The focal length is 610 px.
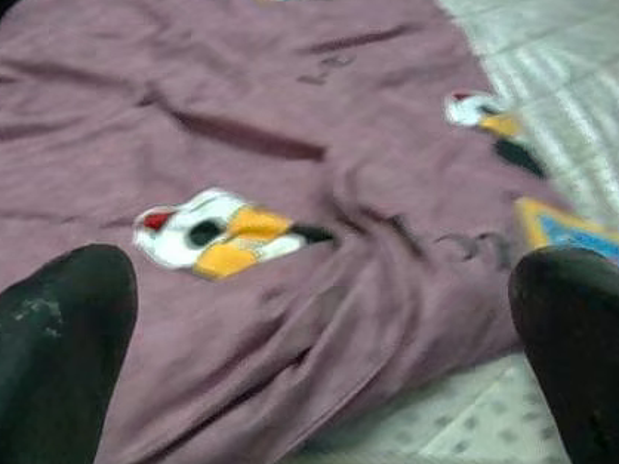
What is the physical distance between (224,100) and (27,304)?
16.70 inches

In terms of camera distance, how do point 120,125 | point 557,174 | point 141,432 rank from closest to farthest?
point 141,432 < point 120,125 < point 557,174

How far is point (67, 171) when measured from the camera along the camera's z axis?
0.388m

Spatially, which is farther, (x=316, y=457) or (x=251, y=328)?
(x=316, y=457)

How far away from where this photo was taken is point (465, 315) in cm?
30.0

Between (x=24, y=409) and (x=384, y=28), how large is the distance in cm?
63.8

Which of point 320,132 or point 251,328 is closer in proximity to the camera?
point 251,328

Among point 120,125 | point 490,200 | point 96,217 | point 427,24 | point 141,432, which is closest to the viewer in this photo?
point 141,432

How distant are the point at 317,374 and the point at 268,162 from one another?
0.701 ft

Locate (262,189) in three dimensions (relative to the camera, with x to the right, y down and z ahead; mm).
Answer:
(-31, -28, 397)

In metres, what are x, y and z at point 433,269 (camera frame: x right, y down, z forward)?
(0.061, 0.019, 0.302)

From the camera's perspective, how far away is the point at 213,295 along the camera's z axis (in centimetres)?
26.9

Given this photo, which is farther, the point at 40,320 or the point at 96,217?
the point at 96,217

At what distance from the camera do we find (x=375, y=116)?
0.503m

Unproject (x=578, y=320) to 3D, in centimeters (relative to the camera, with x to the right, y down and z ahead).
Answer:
(3.5, 1.2, 8.0)

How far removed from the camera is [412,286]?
28.5cm

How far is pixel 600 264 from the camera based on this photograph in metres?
0.086

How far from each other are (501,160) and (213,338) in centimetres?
31.6

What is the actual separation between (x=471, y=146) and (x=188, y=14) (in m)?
0.320

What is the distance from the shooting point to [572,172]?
53.0 cm

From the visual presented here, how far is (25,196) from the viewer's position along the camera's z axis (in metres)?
0.362

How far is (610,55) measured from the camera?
2.513 ft

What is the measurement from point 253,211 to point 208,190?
39mm
